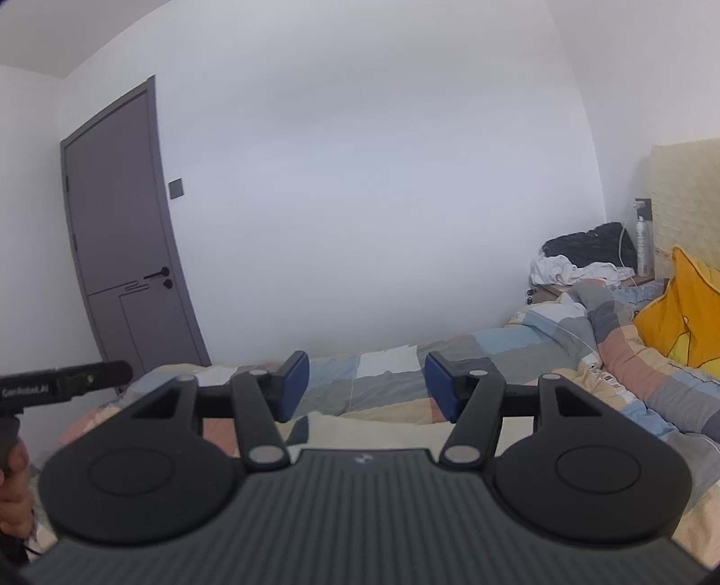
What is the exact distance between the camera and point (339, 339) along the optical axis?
1480 millimetres

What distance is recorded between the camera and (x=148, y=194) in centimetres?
144.9

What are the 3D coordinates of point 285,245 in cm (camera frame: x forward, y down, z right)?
(142.2, -16.7, -35.6)

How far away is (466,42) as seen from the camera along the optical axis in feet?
3.774

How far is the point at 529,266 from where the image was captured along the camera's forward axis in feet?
4.376

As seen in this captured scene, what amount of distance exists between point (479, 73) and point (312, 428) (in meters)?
1.441

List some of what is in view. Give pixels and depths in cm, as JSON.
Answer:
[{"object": "grey door", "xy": [121, 248], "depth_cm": 152.7}]

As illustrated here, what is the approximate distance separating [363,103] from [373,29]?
38.0 centimetres

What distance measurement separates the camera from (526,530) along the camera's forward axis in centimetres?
3.6

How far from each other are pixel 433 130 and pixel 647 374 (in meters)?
1.170

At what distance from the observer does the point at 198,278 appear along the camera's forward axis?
1503 mm

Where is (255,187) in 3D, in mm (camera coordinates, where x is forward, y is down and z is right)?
(1383, -423, -493)

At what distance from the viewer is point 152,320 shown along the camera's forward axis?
5.193 feet

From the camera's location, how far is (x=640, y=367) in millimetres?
466

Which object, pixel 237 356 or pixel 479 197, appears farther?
pixel 237 356

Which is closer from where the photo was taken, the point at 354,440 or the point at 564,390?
the point at 564,390

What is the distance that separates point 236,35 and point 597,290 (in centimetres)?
183.2

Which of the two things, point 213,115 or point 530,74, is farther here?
point 213,115
